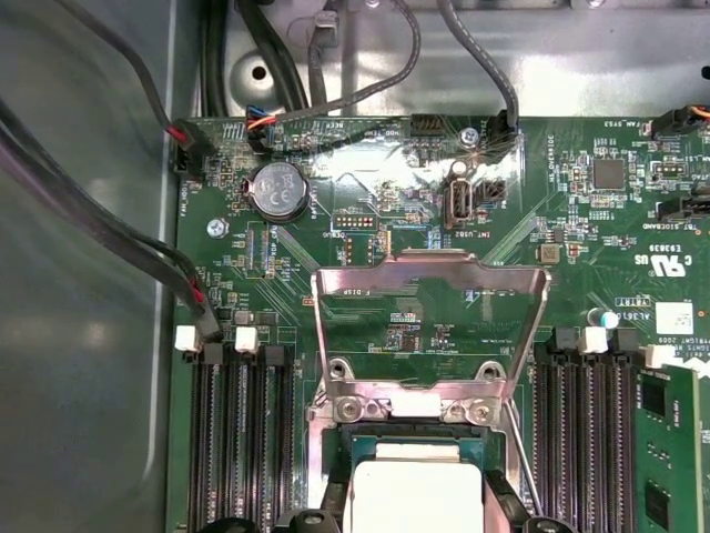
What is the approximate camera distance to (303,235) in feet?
0.545

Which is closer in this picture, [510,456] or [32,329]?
[32,329]

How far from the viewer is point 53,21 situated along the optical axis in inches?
4.14

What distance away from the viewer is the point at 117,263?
13.4 cm

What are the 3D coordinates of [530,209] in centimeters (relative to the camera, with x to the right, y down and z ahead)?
(6.5, -2.3, 16.4)

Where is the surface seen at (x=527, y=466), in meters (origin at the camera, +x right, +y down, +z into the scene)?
(0.061, 0.069, 0.154)

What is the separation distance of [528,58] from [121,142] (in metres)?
0.159

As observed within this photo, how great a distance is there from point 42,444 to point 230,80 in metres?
0.151

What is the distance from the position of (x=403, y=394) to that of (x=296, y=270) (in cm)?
5.9

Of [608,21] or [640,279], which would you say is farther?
[608,21]

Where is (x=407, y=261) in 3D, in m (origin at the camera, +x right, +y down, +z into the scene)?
(0.013, -0.002, 0.109)

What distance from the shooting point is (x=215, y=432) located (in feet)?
0.526

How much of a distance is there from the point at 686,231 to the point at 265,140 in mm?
160

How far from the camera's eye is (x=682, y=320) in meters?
0.158

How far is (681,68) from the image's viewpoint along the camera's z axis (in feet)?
0.587

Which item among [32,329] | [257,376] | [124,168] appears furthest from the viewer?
[257,376]

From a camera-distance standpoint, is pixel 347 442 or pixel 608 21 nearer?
pixel 347 442

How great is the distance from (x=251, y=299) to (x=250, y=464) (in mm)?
60

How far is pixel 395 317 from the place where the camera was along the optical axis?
163 millimetres

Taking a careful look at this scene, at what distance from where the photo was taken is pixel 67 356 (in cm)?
11.3

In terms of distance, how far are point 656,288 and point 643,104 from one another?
3.03 inches

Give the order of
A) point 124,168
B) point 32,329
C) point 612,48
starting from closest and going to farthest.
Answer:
point 32,329 → point 124,168 → point 612,48

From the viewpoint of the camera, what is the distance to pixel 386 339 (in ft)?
0.532
